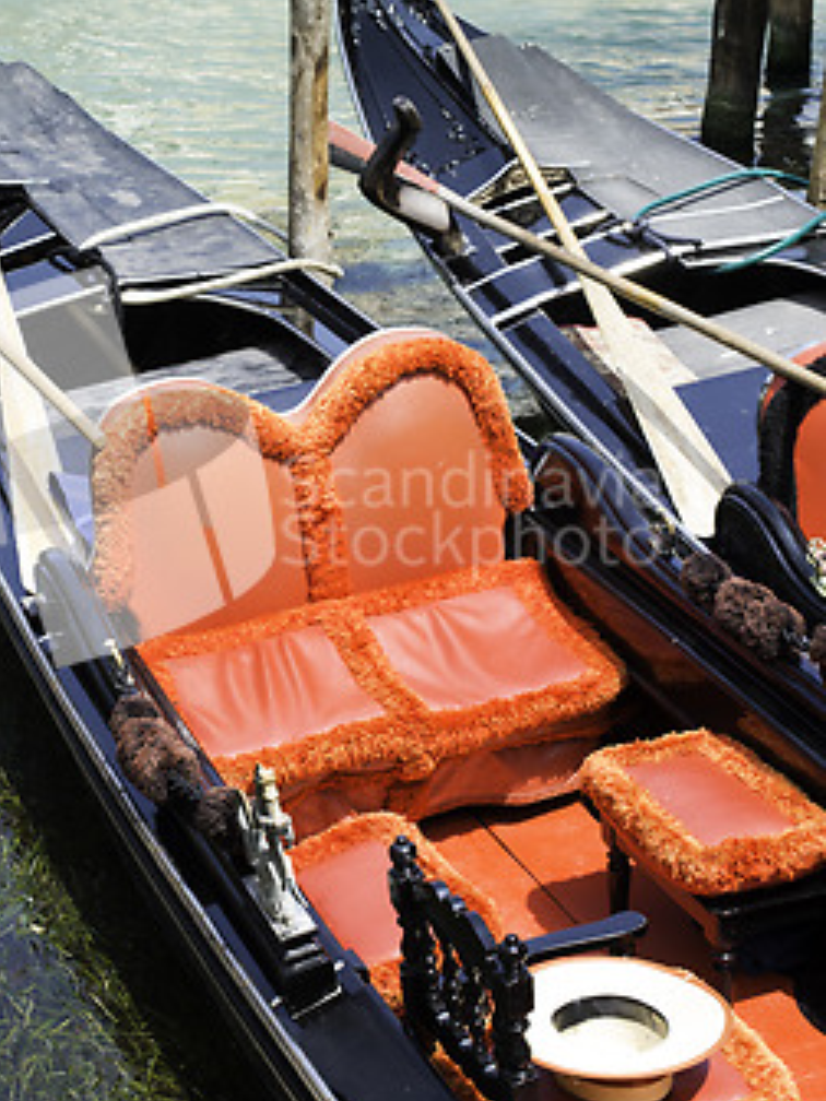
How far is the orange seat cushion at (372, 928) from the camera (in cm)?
242.0
